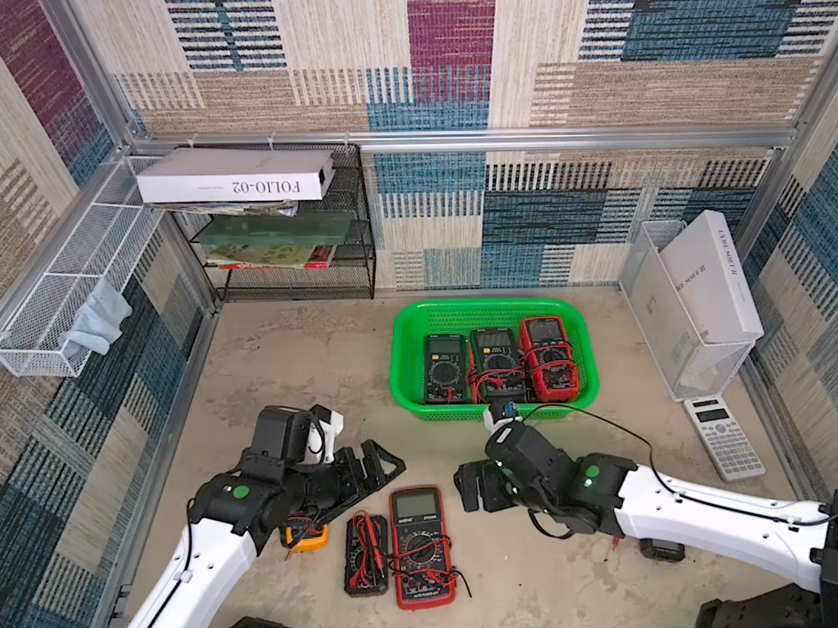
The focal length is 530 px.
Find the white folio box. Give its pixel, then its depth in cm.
(309, 173), 80.7 cm
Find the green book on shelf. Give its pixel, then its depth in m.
(222, 229), 1.003 m
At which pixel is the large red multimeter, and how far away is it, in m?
(421, 546), 0.832 m
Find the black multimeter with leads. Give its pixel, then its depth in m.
(366, 535), 0.842 m
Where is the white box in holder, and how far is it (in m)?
(702, 267), 0.986 m
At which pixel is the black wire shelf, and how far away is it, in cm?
(310, 251), 104.1 cm
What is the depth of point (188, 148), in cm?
92.9
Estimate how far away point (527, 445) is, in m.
0.607
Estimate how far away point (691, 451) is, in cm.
98.0
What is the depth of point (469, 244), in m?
1.183
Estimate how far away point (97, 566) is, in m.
0.865
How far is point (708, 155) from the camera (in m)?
1.017
